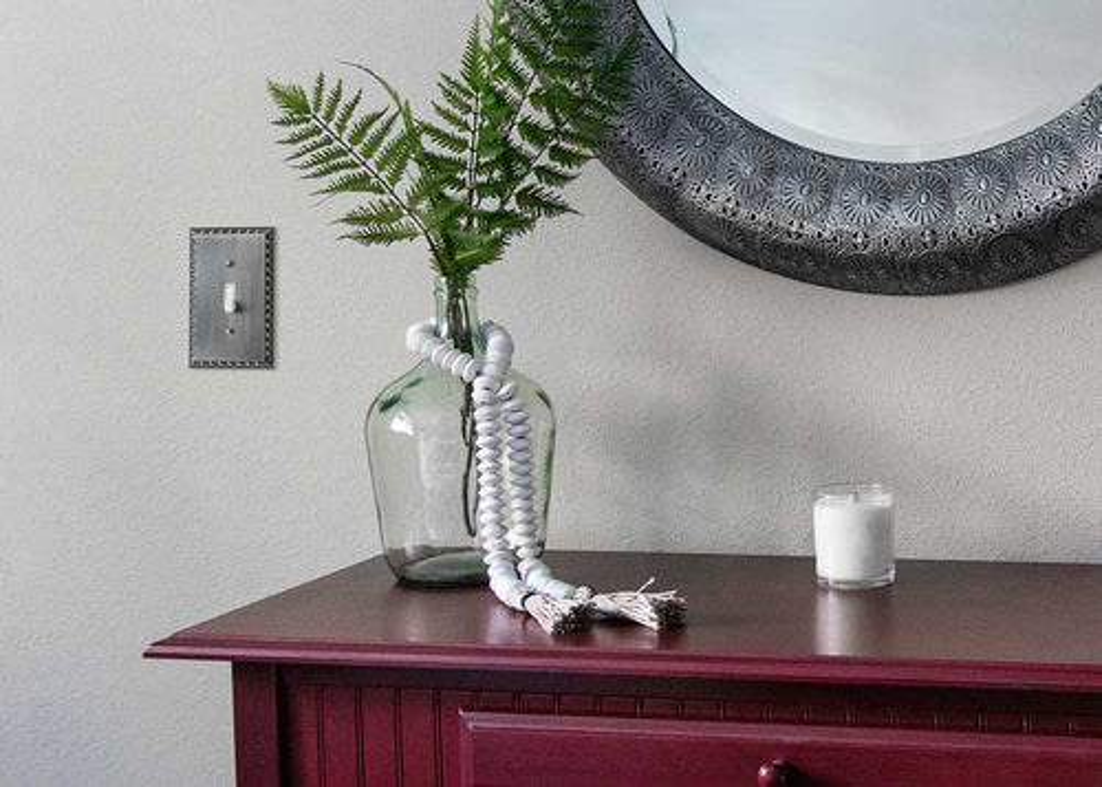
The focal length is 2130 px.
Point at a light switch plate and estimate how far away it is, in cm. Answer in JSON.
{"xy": [236, 303], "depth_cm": 202.4}
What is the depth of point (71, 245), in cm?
207.2
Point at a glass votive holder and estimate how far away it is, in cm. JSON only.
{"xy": [854, 536], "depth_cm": 170.0}
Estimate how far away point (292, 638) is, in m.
1.563
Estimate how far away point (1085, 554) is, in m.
1.860
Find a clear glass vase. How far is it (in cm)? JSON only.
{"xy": [444, 457], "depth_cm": 174.1}
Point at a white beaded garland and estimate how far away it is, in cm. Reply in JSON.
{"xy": [521, 490], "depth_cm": 171.9}
